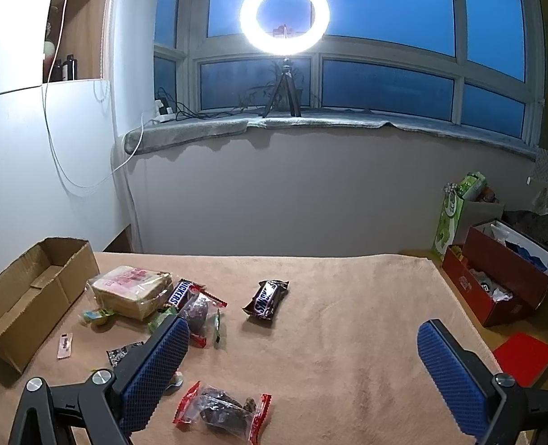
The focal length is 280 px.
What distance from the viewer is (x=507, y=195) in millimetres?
782

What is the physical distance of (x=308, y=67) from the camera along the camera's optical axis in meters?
1.34

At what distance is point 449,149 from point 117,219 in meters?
1.14

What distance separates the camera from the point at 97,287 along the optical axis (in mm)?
322

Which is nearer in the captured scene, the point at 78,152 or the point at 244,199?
the point at 78,152

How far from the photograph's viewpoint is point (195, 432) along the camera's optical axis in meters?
0.19

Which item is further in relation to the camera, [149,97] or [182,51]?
[182,51]

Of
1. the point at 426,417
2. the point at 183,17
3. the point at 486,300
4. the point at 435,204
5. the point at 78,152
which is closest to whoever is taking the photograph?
the point at 426,417

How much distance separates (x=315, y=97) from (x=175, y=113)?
29.49 inches

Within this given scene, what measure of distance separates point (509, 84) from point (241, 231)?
2.02 m

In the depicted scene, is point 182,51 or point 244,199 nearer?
point 244,199

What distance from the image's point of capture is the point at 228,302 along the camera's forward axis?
359 mm

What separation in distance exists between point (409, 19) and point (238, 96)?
1137 mm

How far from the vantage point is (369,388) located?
0.23m

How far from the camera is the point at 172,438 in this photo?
18.0 cm

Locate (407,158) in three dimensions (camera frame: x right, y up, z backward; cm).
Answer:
(41.1, 20.8, -77.6)

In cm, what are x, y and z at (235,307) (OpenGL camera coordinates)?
(-5.3, -11.2, -35.1)

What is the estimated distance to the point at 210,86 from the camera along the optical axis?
4.663 ft

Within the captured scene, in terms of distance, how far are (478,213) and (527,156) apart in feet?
1.28

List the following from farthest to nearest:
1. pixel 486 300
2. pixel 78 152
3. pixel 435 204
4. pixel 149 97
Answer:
1. pixel 149 97
2. pixel 435 204
3. pixel 78 152
4. pixel 486 300

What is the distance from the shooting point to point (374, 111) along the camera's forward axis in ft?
4.70

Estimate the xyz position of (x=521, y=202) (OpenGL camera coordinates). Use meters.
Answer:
(0.991, 0.105, -0.781)

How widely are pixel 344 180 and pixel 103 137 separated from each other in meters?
0.78
